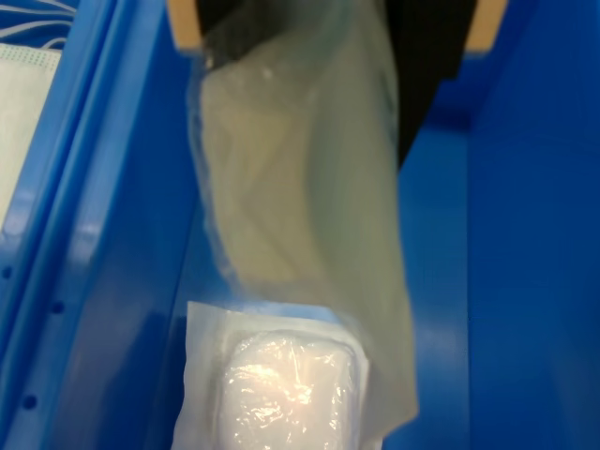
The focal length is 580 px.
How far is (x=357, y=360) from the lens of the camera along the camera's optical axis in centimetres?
22.4

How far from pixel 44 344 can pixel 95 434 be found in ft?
0.124

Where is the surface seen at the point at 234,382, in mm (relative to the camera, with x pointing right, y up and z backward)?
(-25, -58, -212)

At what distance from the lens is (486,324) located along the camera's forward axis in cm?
23.2

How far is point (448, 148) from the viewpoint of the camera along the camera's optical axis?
29.1 centimetres

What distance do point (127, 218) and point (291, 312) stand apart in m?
0.110

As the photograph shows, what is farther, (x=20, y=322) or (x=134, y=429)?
(x=134, y=429)

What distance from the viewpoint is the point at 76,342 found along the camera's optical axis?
5.05 inches

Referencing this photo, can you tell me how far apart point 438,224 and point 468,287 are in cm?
3.3

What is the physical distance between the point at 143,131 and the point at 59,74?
2.5cm

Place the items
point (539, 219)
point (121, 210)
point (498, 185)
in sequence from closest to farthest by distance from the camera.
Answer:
point (121, 210) → point (539, 219) → point (498, 185)

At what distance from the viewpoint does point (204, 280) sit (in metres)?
0.249

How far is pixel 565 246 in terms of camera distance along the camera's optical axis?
178mm

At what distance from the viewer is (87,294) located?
0.131 metres

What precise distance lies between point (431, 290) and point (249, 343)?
87 mm

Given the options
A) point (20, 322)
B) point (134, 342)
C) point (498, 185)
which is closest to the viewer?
point (20, 322)

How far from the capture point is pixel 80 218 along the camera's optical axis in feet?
0.447

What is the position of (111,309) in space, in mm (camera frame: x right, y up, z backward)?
(-49, -22, -149)

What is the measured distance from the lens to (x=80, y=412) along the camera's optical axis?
0.445 feet

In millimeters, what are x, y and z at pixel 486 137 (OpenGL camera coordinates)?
(84, 40, -266)

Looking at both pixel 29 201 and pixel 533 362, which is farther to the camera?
pixel 533 362

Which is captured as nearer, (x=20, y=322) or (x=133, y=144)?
(x=20, y=322)

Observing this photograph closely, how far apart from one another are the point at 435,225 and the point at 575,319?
109mm
